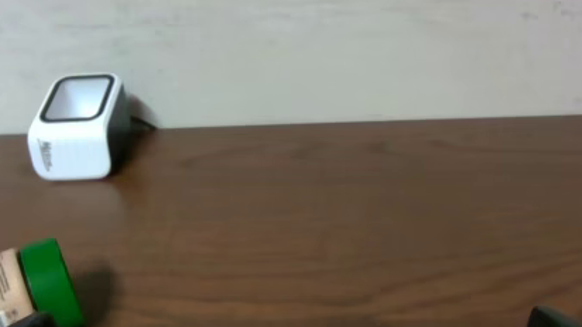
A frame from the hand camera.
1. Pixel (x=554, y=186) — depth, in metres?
Approximately 0.458 metres.
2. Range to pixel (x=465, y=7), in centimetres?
Approximately 55.0 centimetres.
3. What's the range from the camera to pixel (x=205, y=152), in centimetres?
Approximately 55.3 centimetres.
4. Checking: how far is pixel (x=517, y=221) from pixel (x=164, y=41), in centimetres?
Approximately 44.3 centimetres.
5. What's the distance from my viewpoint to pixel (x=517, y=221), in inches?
Approximately 16.0 inches.
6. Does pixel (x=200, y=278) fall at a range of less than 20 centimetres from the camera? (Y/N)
N.
